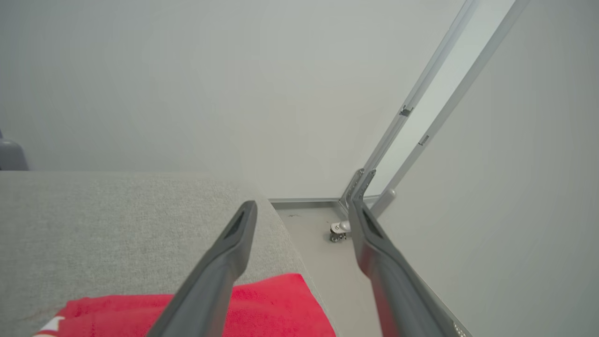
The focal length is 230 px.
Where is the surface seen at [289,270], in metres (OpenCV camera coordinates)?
(-0.010, 0.122, 0.272)

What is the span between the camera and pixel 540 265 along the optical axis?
458 millimetres

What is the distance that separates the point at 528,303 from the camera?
472mm

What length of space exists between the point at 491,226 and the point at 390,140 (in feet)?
1.323

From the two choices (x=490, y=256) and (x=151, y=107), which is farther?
(x=490, y=256)

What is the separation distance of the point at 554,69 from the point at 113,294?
79.1 centimetres

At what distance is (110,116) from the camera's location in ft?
1.475

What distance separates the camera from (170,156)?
55.2cm

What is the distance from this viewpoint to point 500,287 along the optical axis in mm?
513

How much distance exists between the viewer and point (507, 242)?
504mm

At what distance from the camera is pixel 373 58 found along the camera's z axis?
61.5 centimetres

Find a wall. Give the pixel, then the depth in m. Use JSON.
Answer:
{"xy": [187, 94], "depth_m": 0.484}

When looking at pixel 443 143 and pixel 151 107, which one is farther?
pixel 443 143

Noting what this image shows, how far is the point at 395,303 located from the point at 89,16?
0.537m

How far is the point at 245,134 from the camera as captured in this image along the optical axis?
0.600 m

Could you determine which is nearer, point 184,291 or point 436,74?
point 184,291

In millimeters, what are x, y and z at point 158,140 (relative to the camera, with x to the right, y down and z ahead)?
(-315, -61, 518)

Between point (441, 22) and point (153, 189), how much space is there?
2.600 ft
